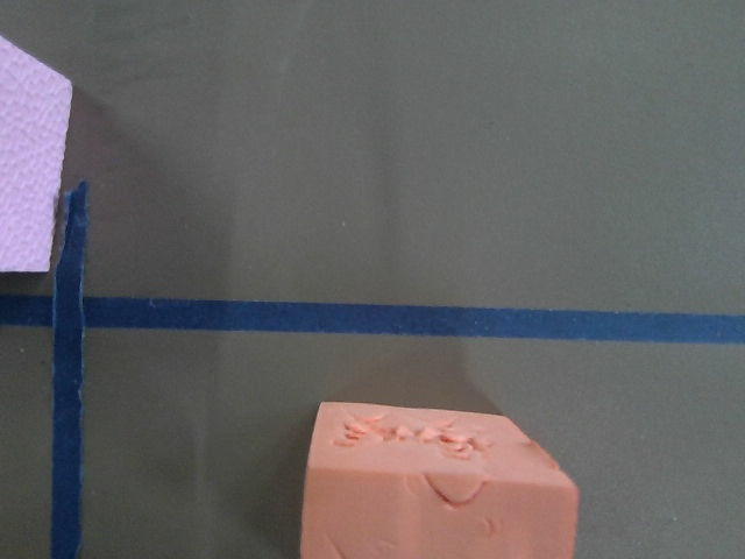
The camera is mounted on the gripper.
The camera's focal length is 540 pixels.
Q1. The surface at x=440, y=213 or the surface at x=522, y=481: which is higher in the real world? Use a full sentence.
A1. Of the surface at x=440, y=213 and the surface at x=522, y=481, the surface at x=522, y=481 is higher.

